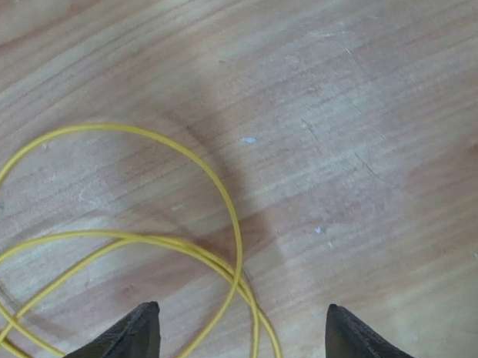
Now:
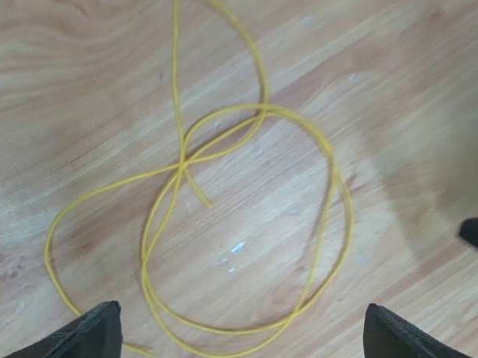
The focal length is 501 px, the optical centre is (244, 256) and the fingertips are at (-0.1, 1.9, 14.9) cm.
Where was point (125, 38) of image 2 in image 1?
out of view
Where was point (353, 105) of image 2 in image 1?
[318, 269]
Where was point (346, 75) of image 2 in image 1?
[311, 226]
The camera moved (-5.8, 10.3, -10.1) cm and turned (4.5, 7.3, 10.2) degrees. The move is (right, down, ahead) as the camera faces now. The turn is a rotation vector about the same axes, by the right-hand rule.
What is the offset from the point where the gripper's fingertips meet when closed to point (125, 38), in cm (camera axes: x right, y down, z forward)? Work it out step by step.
Same point in image 1: out of view, so can't triangulate
Depth ≈ 24.4 cm
Right of the camera = (x - centre x) · depth / focal length = (125 - 244) · 24.4 / 501 = -5.8 cm
Down from the camera = (y - centre y) · depth / focal length = (38 - 256) · 24.4 / 501 = -10.6 cm
Offset = (right, down, depth) - fingertips = (-5.8, -10.6, 24.4) - (-0.1, 1.9, 14.9) = (-5.7, -12.5, 9.5) cm
Between the fingers? no
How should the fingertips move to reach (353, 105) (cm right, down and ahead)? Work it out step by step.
Same point in image 1: (318, 269)
Lens distortion: small
Without the rotation = (318, 269) rotated by (-4.5, -7.3, -10.2) degrees = (259, 300)
Parallax in y = 300 - 105 = 195 px
Pixels from centre = 300 - 256 = 44 px
Depth = (focal length · move down - pixels from centre · move ahead) / parallax = (501 · 10.3 - 44 · (-10.1)) / 195 = (5160.3 - (-444.4)) / 195 = 5604.7 / 195 = 28.7 cm
Right of the camera = (x - centre x) · depth / focal length = (353 - 244) · 28.7 / 501 = 6.2 cm
Down from the camera = (y - centre y) · depth / focal length = (105 - 256) · 28.7 / 501 = -8.7 cm
Offset = (right, down, depth) - fingertips = (6.2, -8.7, 28.7) - (-0.1, 1.9, 14.9) = (6.3, -10.6, 13.8) cm
Between the fingers? no
